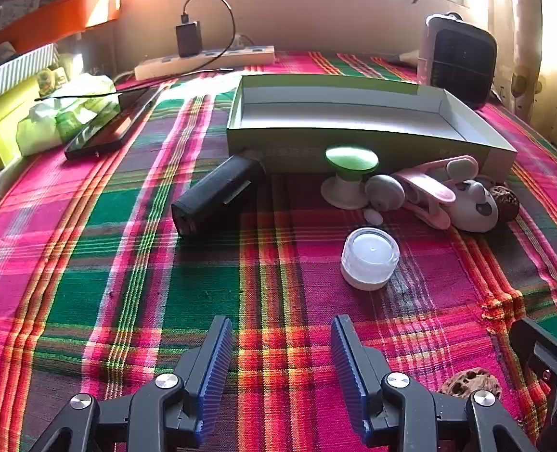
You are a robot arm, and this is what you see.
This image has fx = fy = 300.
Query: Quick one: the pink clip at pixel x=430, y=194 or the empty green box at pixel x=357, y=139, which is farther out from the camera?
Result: It would be the empty green box.
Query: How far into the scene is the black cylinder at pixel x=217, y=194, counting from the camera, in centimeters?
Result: It's about 15.5 centimeters away.
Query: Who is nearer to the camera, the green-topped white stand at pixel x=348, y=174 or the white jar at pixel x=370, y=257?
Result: The white jar, it seems.
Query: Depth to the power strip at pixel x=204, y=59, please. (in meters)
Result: Around 0.442 meters.
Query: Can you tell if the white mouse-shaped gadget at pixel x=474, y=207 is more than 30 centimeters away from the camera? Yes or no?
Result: No.
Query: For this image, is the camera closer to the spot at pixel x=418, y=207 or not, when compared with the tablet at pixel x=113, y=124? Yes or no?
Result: Yes.
